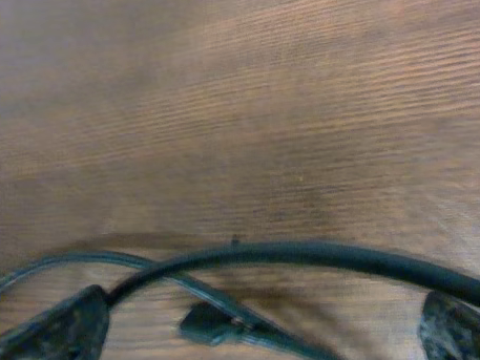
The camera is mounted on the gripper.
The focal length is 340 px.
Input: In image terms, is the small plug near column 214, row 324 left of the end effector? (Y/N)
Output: Y
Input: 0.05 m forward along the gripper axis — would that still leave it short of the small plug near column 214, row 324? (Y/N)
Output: N
